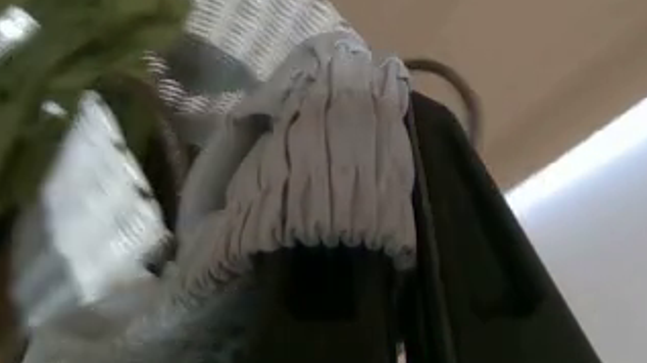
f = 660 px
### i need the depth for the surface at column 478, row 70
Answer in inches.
The camera is 41.5 inches from the surface at column 478, row 70.

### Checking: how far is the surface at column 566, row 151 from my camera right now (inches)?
About 40.0 inches.

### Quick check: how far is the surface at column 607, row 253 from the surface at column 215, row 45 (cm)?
roughly 59.9 centimetres

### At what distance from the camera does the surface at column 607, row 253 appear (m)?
0.917 metres, roughly.

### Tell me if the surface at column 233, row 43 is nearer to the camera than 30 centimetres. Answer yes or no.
No

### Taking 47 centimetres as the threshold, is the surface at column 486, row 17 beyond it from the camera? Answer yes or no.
Yes

